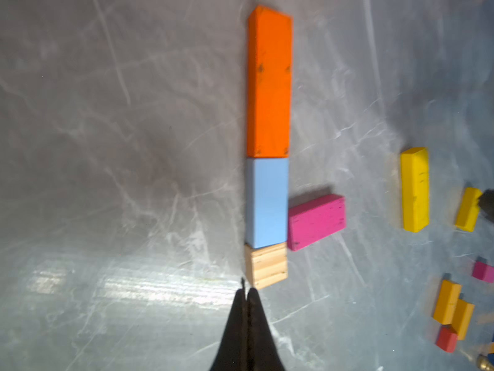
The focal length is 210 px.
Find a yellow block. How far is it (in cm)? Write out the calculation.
Location: (414, 157)
Edges: (414, 147), (416, 232)
Apparent size = √((416 - 414)² + (232 - 147)²) = 85 px
Real size ≈ 9.3 cm
Depth = focal length × real size / apparent size = 210 × 9.3 / 85 = 23.0 cm
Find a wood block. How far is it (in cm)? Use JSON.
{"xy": [270, 25], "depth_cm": 13.4}
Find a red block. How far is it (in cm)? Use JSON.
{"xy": [447, 336], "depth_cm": 33.9}
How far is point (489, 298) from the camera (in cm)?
44.4
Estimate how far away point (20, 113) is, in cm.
9.9
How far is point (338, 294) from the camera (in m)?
0.219
